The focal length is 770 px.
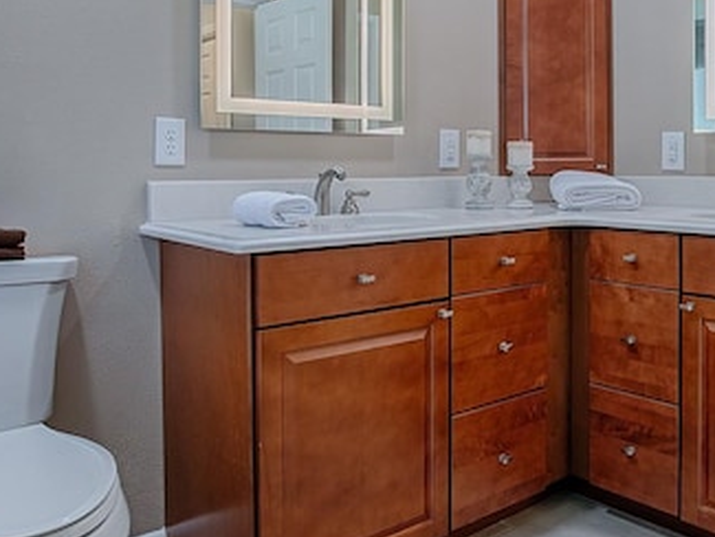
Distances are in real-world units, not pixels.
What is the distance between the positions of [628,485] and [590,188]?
874 mm

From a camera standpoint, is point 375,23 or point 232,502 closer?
point 232,502

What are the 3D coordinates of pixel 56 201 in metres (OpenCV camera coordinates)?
(-0.70, -0.17, 1.93)

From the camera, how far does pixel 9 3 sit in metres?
1.83

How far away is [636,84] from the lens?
258cm

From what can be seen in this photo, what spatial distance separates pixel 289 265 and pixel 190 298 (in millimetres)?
341

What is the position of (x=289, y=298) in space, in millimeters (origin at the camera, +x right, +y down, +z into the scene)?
(-139, 59, 1704)

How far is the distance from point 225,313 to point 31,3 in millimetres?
856

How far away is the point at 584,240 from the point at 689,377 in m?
0.49

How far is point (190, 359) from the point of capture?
195 centimetres

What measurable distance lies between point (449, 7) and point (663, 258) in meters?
1.17

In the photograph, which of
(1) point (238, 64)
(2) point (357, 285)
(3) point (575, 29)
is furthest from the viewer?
(3) point (575, 29)

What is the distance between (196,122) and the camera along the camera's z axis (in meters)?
2.10

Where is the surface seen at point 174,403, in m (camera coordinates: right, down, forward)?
(-0.45, 0.33, 2.07)

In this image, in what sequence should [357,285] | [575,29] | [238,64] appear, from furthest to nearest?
[575,29] → [238,64] → [357,285]

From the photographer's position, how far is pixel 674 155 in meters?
2.47

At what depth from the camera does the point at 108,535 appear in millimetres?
1406

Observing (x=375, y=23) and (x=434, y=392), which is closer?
(x=434, y=392)

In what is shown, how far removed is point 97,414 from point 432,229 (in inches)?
37.1

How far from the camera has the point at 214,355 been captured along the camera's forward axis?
1.82 m

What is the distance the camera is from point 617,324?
2132 mm

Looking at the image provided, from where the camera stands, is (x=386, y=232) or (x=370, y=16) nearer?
(x=386, y=232)

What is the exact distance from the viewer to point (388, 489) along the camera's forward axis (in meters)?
1.91
